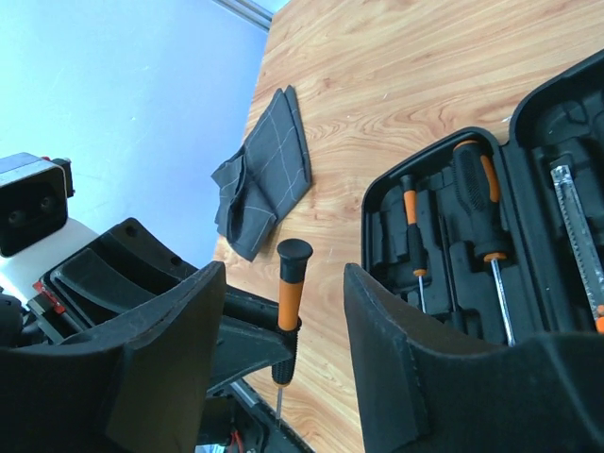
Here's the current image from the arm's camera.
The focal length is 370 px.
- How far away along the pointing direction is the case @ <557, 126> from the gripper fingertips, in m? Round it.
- 0.14 m.
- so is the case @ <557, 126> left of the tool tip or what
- No.
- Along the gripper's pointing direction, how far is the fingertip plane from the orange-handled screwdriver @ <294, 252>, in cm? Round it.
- 1 cm.
